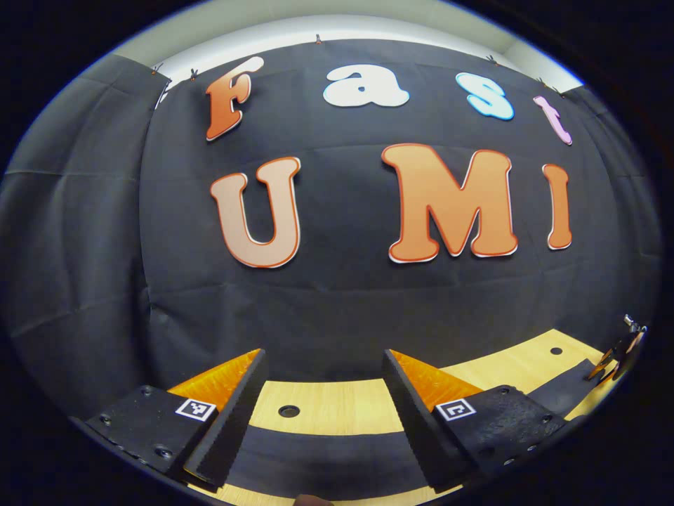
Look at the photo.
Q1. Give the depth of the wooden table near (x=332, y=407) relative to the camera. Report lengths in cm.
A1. It's about 44 centimetres away.

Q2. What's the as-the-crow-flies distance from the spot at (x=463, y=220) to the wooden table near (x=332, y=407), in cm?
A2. ~61 centimetres

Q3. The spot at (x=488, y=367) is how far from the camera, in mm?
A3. It's about 433 millimetres away.

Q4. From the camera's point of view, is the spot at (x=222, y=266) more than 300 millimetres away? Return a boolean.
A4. true

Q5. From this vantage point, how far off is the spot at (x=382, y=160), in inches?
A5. Close to 19 inches.

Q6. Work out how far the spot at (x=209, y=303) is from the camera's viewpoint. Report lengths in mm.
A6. It's about 566 millimetres away.

